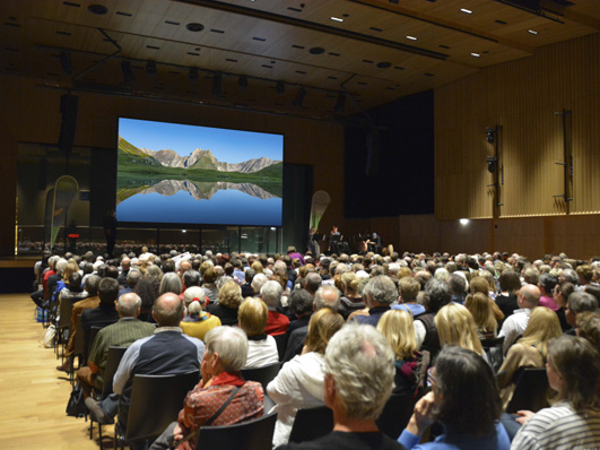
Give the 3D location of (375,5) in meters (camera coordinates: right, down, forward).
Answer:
(1.71, -4.95, 11.19)

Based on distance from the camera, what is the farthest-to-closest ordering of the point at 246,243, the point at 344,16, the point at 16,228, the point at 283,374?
the point at 246,243 > the point at 16,228 > the point at 344,16 > the point at 283,374

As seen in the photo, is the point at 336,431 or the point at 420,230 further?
the point at 420,230

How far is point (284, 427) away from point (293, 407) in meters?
0.13

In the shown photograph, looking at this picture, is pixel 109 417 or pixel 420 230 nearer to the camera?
pixel 109 417

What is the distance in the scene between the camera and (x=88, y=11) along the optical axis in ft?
38.5

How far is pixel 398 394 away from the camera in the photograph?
8.37 feet

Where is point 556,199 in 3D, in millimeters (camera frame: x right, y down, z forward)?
(7090, -703, 13777)

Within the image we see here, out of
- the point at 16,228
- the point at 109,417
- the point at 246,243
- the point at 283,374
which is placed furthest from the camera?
the point at 246,243

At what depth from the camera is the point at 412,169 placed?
18779mm

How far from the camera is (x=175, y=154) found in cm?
1747

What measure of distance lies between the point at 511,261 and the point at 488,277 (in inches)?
173

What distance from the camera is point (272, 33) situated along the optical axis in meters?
12.9

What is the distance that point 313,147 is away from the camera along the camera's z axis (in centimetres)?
2146

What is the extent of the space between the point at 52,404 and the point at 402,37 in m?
11.9

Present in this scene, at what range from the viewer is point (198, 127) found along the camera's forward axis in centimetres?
1793

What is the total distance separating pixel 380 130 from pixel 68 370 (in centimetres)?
1667

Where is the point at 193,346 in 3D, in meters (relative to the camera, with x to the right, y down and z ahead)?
(-0.68, 0.78, 3.17)

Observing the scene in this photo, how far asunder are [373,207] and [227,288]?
1612cm

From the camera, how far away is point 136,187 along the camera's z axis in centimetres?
1674

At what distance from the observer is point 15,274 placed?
13576 mm

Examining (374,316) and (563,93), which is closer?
(374,316)

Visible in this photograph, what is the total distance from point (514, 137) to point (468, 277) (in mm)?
9847
